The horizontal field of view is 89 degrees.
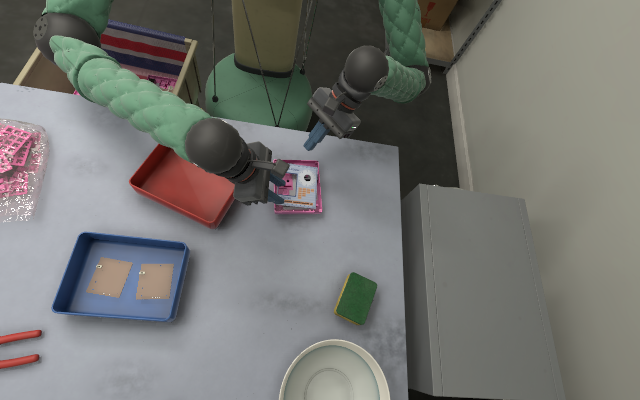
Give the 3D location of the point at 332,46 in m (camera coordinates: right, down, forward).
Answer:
(0.079, -0.965, 2.059)

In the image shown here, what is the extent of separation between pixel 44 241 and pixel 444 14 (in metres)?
2.284

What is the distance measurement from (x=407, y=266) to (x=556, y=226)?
69.3 centimetres

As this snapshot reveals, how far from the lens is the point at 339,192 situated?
82.0cm

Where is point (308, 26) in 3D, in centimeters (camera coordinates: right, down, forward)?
(-7.3, -110.7, 208.9)

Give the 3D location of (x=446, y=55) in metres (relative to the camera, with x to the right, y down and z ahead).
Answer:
(0.800, -0.914, 2.072)

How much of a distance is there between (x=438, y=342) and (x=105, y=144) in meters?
0.882

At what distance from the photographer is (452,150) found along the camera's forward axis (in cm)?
191.0

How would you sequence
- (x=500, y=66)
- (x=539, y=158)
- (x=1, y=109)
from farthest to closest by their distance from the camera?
(x=500, y=66)
(x=539, y=158)
(x=1, y=109)

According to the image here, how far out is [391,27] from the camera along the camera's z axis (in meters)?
0.959

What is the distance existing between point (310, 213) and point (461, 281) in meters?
0.404

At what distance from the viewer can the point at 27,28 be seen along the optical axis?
170.6 cm

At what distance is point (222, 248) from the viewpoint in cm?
71.4

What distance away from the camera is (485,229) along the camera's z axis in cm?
86.8

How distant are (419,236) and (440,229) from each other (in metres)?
0.057

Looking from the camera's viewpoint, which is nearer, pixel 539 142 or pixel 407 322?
pixel 407 322

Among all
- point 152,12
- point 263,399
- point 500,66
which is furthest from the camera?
point 152,12

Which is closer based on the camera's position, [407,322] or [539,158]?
[407,322]

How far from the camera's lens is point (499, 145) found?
1.556 m

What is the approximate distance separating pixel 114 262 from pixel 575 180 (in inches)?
55.13

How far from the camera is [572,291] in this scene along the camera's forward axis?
1095 mm

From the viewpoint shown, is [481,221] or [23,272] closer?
[23,272]

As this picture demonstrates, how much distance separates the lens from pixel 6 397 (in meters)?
0.553
